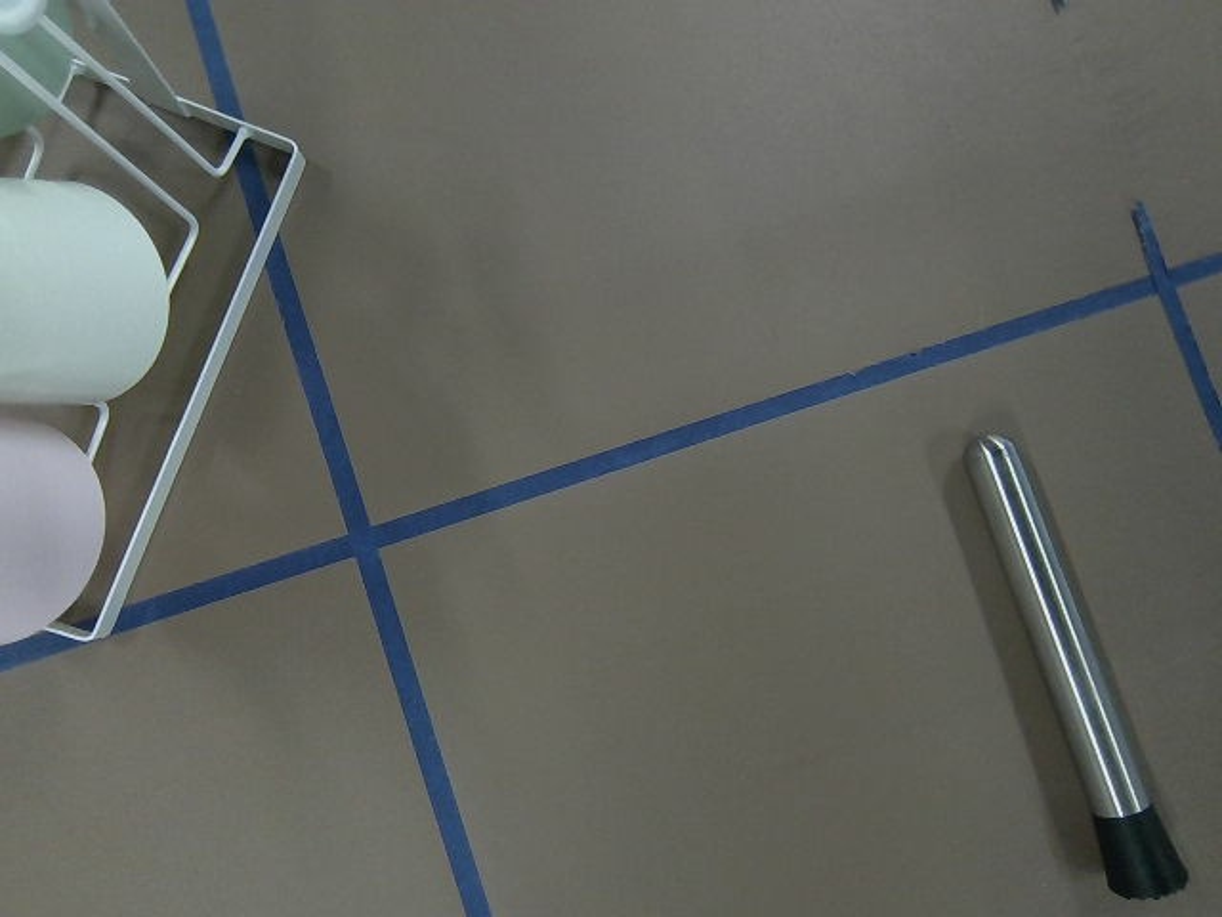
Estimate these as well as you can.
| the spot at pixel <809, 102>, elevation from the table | 0.00 m |
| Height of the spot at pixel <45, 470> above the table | 0.11 m |
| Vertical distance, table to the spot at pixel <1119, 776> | 0.02 m |
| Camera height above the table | 0.40 m |
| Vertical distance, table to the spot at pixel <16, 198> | 0.13 m |
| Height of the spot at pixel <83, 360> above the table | 0.11 m |
